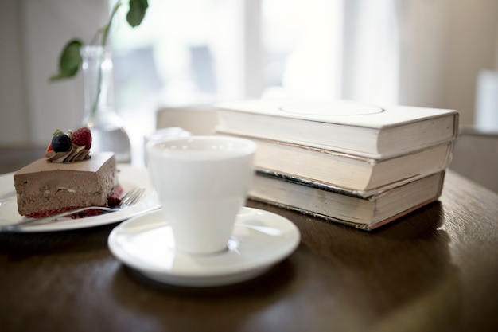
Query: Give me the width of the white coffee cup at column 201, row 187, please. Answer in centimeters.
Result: 9 cm
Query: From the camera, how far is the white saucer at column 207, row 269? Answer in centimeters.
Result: 56 cm
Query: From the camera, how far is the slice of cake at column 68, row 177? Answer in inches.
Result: 28 in
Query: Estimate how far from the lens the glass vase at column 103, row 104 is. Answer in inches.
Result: 38 in
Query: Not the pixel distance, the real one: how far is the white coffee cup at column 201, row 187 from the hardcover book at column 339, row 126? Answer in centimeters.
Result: 17 cm
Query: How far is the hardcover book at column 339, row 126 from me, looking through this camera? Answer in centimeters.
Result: 68 cm
